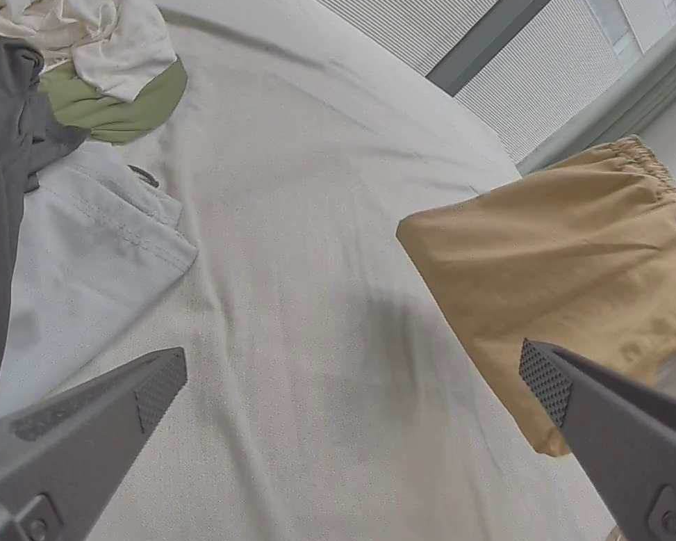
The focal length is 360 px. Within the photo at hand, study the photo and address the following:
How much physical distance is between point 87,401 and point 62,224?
199 millimetres

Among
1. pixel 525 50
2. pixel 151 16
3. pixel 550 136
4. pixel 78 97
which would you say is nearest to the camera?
pixel 78 97

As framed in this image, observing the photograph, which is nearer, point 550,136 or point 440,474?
point 440,474

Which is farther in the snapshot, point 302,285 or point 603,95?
point 603,95

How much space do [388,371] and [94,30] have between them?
0.454 m

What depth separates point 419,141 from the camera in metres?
0.756

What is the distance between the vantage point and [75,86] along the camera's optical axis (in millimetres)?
251

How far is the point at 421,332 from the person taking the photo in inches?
17.16

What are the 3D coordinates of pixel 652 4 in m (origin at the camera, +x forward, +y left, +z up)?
(1.029, -1.533, 1.145)

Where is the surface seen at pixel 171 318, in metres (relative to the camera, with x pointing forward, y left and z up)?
(0.262, 0.123, -0.039)

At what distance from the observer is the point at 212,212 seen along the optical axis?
32.7cm

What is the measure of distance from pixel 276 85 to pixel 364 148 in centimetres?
17.7

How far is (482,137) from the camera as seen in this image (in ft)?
4.157

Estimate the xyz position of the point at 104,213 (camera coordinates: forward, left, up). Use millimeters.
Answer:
(229, 167, 33)

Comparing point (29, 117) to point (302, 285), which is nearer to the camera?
point (29, 117)

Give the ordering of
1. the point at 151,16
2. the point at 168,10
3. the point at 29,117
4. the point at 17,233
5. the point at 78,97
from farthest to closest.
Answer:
the point at 168,10 → the point at 151,16 → the point at 78,97 → the point at 29,117 → the point at 17,233

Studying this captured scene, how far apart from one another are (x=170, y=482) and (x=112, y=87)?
1.071 feet

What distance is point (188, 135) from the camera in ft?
1.137

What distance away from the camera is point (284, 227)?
37.8 cm

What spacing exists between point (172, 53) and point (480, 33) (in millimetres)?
1356

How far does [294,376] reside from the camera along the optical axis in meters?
0.306

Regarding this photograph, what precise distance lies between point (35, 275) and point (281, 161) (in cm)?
30.1

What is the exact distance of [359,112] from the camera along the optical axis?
630 mm
